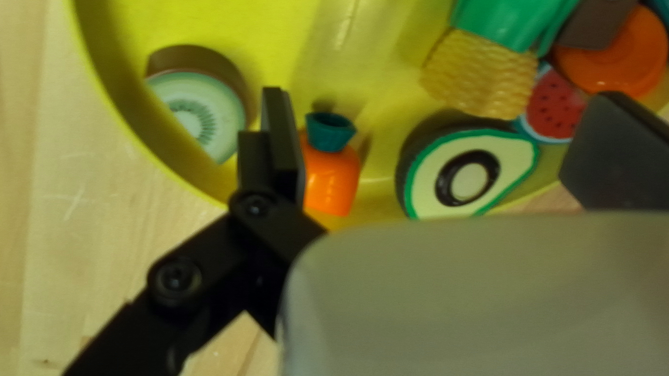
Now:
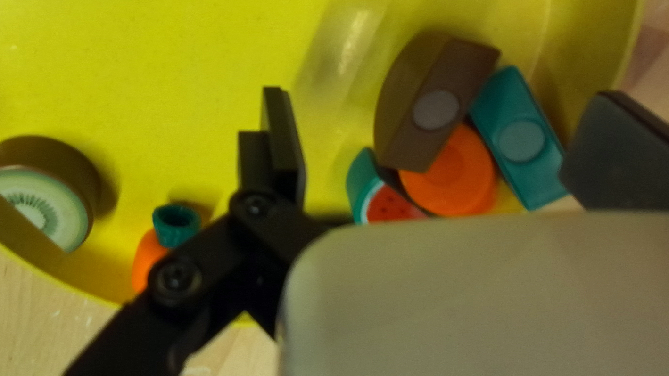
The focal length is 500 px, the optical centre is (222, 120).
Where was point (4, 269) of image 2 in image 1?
[132, 199]
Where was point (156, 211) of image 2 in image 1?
[309, 117]
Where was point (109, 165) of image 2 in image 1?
[257, 74]
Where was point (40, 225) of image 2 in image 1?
[196, 134]
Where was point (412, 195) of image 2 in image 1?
[575, 79]
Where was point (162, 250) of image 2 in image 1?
[318, 155]
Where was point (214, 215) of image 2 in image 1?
[354, 125]
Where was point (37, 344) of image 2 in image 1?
hidden
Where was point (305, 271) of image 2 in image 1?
on the gripper
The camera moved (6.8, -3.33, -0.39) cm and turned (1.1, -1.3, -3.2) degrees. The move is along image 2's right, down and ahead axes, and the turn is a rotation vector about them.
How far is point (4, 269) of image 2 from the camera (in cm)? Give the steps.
In image 1: (132, 199)
Lens distortion: small
Without the rotation = (132, 199) rotated by (-1.1, 1.3, 3.2) degrees = (139, 204)
Disparity in x = 139 − 4 = 135 px
Pixels from centre = 139 − 222 = -83 px
Depth = (focal length × move right − pixels from centre × move ahead) ÷ disparity = (500 × 6.8 − (-83) × (-0.39)) ÷ 135 = (3400 − 32.37) ÷ 135 = 3367.63 ÷ 135 = 24.9 cm
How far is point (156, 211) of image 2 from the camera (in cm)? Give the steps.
In image 1: (309, 117)
Lens distortion: small
Without the rotation = (309, 117) rotated by (-1.1, 1.3, 3.2) degrees = (321, 132)
Disparity in x = 321 − 156 = 165 px
Pixels from centre = 321 − 222 = 99 px
Depth = (focal length × move right − pixels from centre × move ahead) ÷ disparity = (500 × 6.8 − 99 × (-0.39)) ÷ 165 = (3400 − (-38.61)) ÷ 165 = 3438.61 ÷ 165 = 20.8 cm
